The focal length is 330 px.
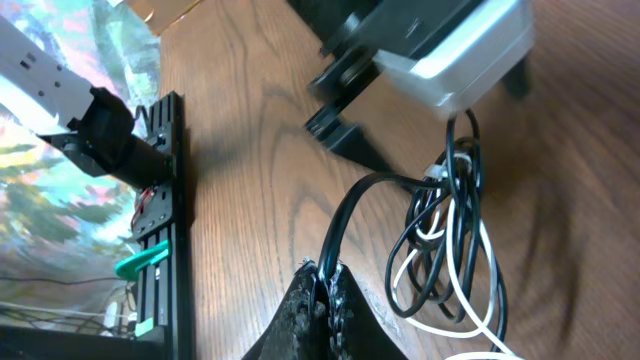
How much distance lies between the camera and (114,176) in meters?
0.419

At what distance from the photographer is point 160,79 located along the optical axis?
0.707 m

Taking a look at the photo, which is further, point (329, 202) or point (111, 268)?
point (111, 268)

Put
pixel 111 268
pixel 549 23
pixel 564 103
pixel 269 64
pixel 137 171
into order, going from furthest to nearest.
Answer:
pixel 111 268 > pixel 269 64 > pixel 137 171 > pixel 549 23 > pixel 564 103

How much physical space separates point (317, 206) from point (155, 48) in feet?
2.638

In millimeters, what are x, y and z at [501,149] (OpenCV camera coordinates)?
(166, -26, 290)

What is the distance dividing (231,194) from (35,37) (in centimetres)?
78.5

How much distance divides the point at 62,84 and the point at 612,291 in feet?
1.682

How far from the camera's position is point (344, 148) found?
177 millimetres

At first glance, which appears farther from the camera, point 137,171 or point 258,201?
point 137,171

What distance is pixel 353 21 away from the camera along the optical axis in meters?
0.165

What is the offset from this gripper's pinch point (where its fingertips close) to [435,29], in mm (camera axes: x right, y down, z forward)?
(39, -84, 11)

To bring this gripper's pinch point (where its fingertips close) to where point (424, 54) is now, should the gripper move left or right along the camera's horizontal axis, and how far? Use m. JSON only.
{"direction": "right", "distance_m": 0.037}

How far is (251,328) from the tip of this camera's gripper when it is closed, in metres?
0.256

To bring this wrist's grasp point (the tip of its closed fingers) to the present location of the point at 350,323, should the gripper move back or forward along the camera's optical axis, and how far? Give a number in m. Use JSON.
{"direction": "back", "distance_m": 0.030}

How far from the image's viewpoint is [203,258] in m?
0.390

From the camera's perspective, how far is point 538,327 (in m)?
0.219

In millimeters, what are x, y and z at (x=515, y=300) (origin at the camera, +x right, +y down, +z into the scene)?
(143, 88, 232)

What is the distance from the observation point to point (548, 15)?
337 mm

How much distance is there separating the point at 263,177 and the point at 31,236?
4.569 feet

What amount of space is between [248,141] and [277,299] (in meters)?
0.230

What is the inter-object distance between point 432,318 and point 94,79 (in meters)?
1.044

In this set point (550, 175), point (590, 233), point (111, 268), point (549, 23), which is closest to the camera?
point (590, 233)

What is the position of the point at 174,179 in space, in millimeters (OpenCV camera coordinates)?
(-200, 2, 455)

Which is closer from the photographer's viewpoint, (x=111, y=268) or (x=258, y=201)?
(x=258, y=201)

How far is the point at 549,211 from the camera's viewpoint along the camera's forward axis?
0.250 meters

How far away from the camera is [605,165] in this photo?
24.8 cm
